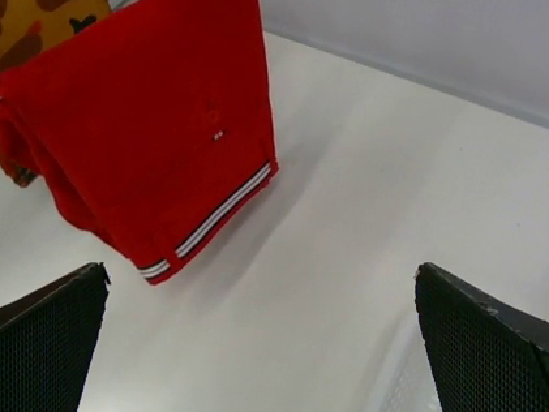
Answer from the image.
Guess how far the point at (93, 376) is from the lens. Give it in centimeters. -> 59.2 centimeters.
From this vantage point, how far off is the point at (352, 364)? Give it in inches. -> 22.1 inches.
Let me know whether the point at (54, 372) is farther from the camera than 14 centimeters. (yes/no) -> No.
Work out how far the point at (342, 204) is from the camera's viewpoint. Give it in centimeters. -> 67.7 centimeters.
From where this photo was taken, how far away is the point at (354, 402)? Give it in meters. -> 0.539 meters.
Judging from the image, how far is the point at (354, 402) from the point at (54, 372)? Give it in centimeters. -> 47.9 centimeters.
